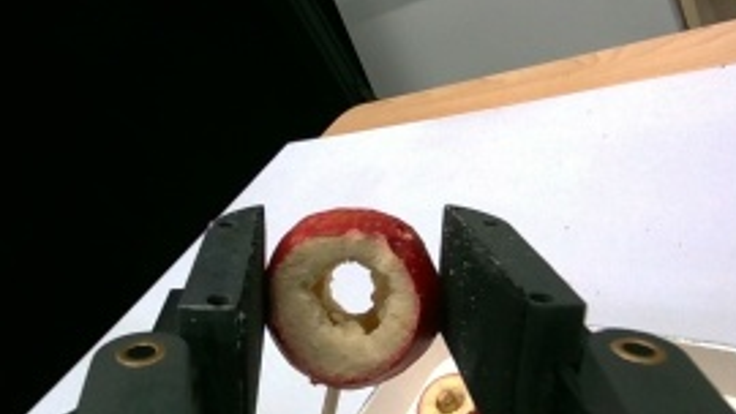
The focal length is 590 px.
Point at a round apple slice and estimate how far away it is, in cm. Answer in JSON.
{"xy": [350, 347], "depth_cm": 8.3}
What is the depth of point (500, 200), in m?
0.35
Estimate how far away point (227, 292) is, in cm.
7.1
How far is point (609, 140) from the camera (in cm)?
34.0
